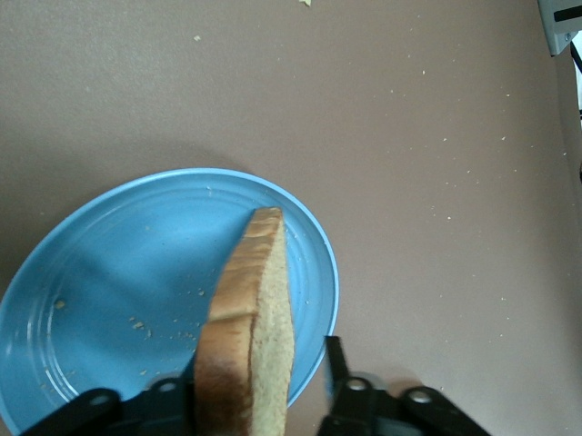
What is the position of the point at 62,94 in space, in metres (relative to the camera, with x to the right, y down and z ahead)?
(-0.114, -0.063, 0.172)

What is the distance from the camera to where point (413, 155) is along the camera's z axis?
29.9cm

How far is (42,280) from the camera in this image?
172mm

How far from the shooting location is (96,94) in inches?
7.04

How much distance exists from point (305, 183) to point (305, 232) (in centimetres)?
3.9

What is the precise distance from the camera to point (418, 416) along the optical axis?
9.9cm

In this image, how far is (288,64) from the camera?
0.225 metres

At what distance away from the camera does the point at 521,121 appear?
365 millimetres

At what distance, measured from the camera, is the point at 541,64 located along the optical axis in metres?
0.359

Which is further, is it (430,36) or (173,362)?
(430,36)

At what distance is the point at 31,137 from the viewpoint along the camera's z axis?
17.0 centimetres

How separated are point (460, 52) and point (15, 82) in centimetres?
31.3

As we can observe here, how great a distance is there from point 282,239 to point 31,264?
122 mm

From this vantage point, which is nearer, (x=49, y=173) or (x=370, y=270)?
(x=49, y=173)

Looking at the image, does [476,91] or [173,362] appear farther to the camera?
[476,91]

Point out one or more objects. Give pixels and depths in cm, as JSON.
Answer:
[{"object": "bread", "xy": [260, 291], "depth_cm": 13.6}, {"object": "plate", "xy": [117, 273], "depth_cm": 19.3}]

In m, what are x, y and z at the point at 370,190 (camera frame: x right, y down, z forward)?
(0.062, -0.026, 0.284)

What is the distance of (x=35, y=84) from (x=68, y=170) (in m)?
0.042
